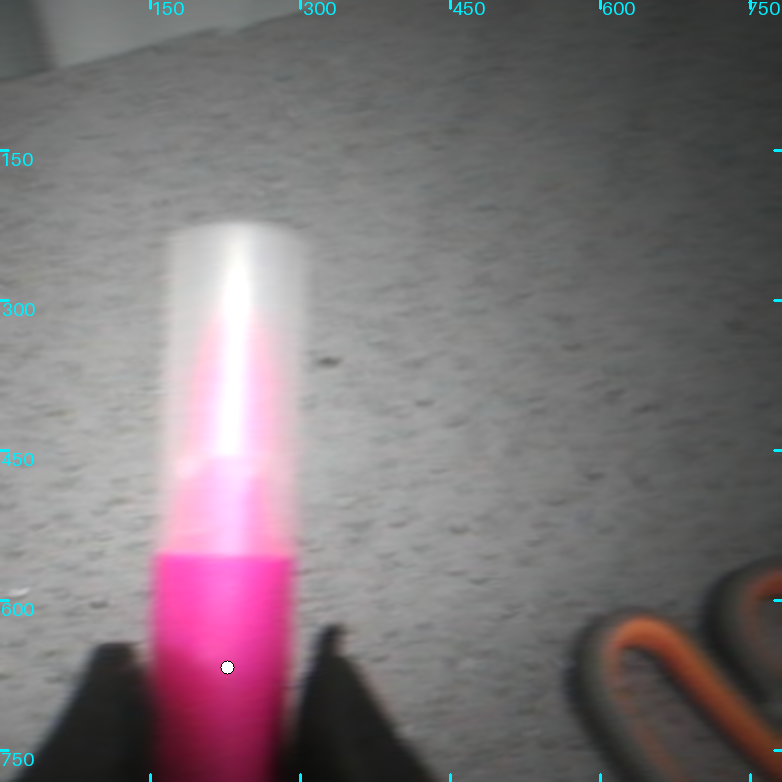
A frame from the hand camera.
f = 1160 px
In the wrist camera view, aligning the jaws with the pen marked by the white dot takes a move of 0.0 cm to the right and 1.3 cm up.
